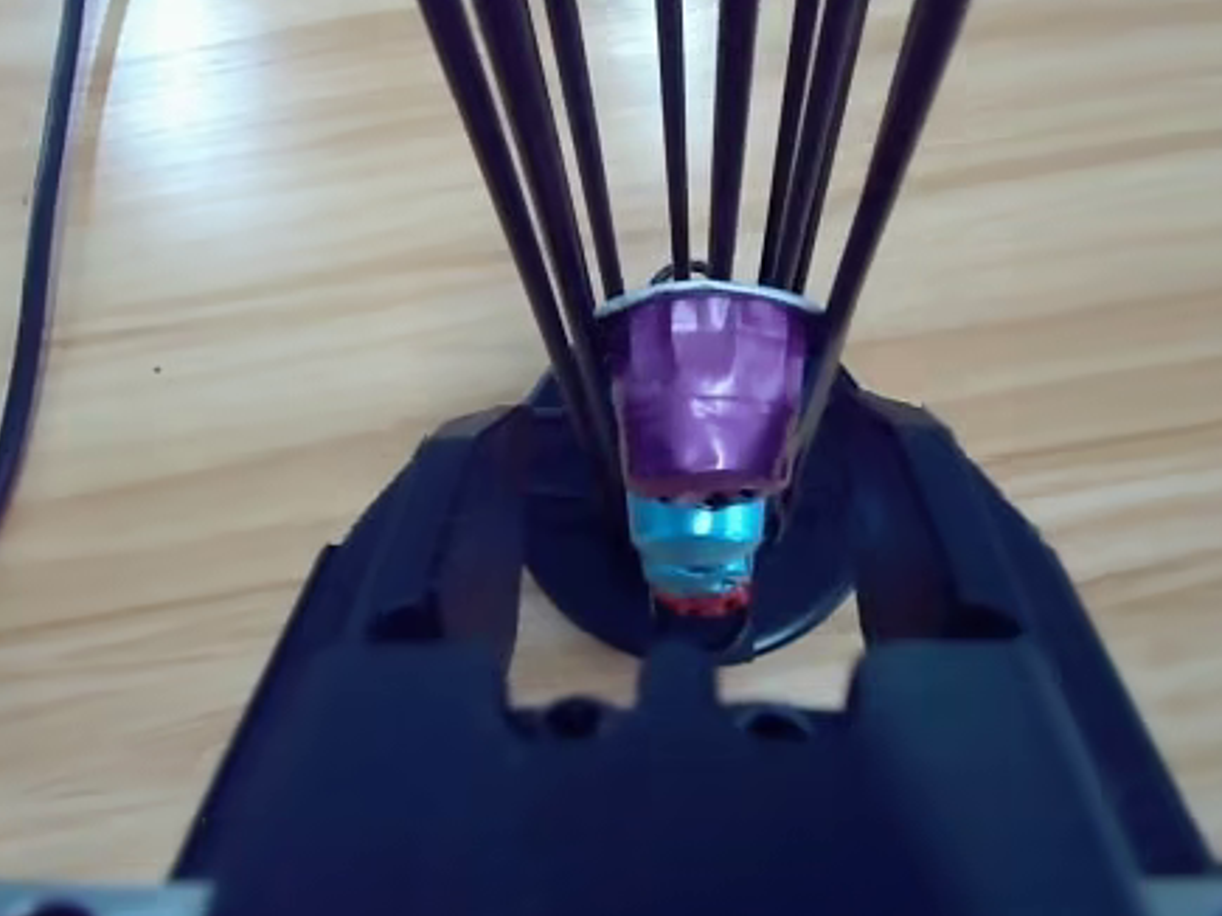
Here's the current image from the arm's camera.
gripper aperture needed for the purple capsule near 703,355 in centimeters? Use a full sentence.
The purple capsule near 703,355 has a width of 2.5 centimetres.
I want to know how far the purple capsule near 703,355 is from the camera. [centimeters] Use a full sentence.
The distance from the camera to the purple capsule near 703,355 is 10.7 centimetres.
